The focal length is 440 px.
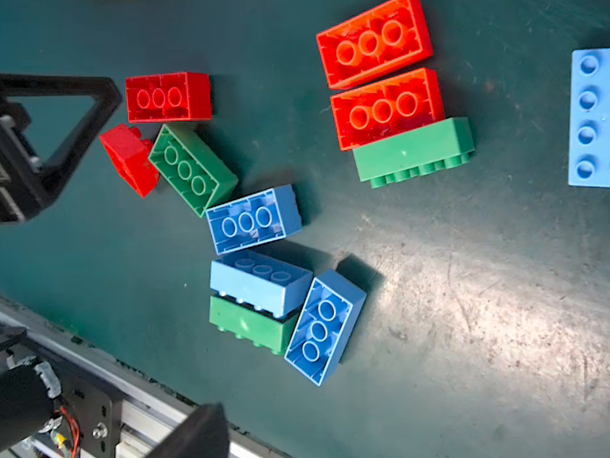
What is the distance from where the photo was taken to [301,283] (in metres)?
0.315

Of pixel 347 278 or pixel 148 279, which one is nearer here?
pixel 347 278

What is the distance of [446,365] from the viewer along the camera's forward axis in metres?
0.278

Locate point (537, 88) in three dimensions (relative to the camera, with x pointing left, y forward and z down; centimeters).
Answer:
(-12.6, 21.3, -7.1)

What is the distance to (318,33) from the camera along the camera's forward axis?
0.944 feet

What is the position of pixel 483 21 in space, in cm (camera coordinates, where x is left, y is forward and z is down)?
(-9.9, 22.3, -11.0)

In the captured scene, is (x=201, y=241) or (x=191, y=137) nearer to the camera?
(x=191, y=137)

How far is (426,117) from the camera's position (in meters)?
0.240

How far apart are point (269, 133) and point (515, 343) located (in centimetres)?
21.2

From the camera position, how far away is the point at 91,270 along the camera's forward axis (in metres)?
0.475

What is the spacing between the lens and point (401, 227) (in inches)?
10.98

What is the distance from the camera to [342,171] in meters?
0.297

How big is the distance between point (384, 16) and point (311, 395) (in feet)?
0.838

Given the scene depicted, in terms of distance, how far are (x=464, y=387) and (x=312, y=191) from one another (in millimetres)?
158

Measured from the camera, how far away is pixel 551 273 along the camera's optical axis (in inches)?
8.97

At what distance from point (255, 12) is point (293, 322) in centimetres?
20.2

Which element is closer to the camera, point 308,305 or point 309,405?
point 308,305
